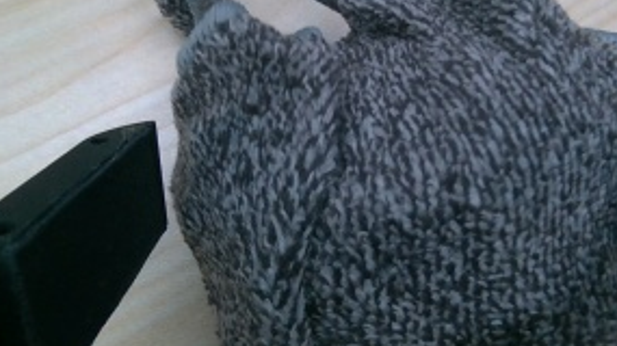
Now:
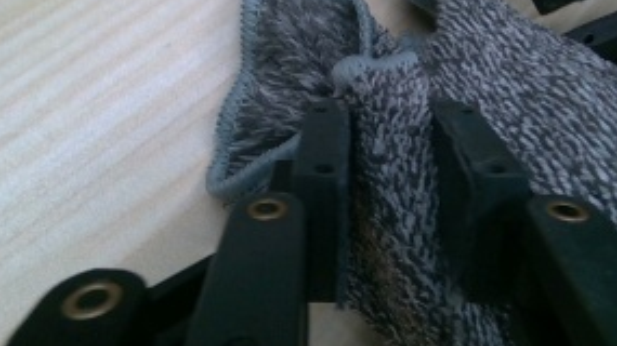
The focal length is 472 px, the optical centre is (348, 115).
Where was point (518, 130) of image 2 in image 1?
moved
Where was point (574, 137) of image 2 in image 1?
moved
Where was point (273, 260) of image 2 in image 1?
on the gripper
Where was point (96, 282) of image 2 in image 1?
on the gripper
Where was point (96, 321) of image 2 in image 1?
on the gripper
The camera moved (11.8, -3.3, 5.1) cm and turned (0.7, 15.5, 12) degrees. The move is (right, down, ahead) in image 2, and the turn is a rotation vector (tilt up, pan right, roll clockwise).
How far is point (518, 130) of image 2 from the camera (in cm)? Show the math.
In image 1: it moved, so can't triangulate
Estimated depth ≈ 9.8 cm
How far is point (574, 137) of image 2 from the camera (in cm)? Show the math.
In image 1: it moved, so can't triangulate
Estimated depth ≈ 9.5 cm
